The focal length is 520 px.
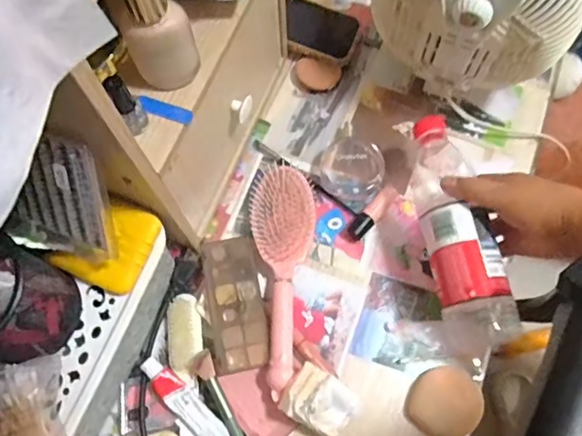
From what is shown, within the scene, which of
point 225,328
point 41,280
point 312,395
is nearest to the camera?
point 41,280

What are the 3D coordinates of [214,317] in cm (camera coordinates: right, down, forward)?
(-7.3, 9.5, 50.4)

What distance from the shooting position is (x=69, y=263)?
0.426m

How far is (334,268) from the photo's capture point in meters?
0.539

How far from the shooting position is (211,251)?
0.524 metres

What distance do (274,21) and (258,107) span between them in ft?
0.312

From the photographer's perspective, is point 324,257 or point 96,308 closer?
point 96,308

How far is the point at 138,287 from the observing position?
0.434 m

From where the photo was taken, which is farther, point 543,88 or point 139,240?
point 543,88

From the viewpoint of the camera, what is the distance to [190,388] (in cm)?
48.1

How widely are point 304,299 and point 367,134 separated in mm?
195

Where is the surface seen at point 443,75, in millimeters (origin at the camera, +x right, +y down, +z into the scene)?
(156, -146, 529)

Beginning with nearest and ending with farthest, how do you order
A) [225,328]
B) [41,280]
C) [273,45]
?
[41,280] → [225,328] → [273,45]

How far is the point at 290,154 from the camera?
1.877ft

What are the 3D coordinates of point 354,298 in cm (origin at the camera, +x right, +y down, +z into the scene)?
(6.4, 8.1, 52.8)

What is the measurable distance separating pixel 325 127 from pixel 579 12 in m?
0.265

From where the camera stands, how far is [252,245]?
528 mm

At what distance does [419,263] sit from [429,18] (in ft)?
0.773

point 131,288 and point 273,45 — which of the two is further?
point 273,45

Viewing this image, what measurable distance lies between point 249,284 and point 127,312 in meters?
0.125

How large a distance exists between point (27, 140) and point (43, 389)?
0.265 meters

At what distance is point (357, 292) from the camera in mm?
529

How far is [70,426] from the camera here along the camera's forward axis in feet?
1.307
